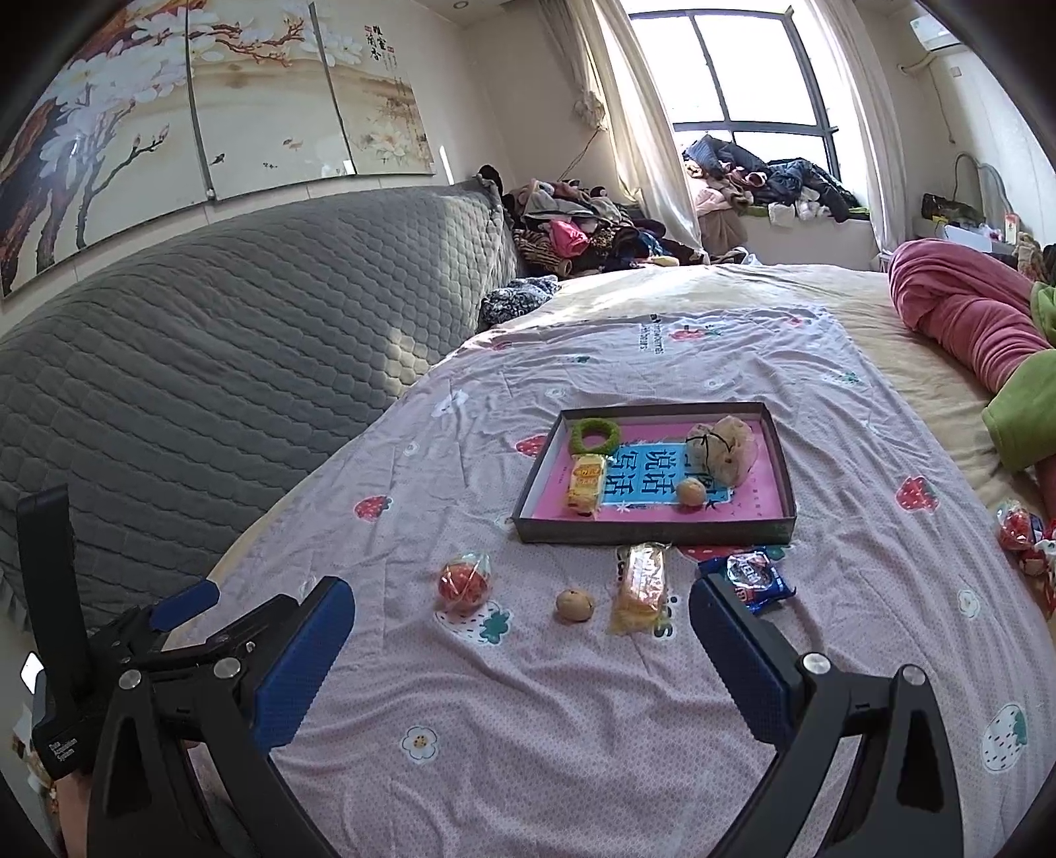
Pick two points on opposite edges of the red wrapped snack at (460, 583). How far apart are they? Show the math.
Actual span ~ 5.0 cm
Edges: (437, 583), (490, 583)
Apparent span = 490 - 437 = 53 px
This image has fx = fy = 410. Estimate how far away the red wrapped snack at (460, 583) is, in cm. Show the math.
Depth = focal length * actual span / apparent span = 410 * 5.0 / 53 = 38.7 cm
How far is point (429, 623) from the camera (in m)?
0.357
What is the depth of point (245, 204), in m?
0.736
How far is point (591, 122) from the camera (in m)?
1.907
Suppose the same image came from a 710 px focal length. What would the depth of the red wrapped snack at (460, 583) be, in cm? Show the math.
Depth = focal length * actual span / apparent span = 710 * 5.0 / 53 = 67.0 cm
